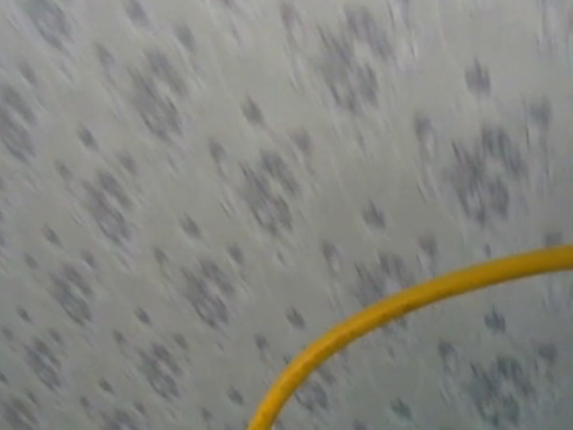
So how far away from us is pixel (236, 17) in this picture?
Roughly 34.4 cm
I want to know how far pixel (150, 350) is from the camera.
Roughly 45.6 cm
How much is the distance from pixel (150, 350) to pixel (117, 22)?
Roughly 22.5 cm
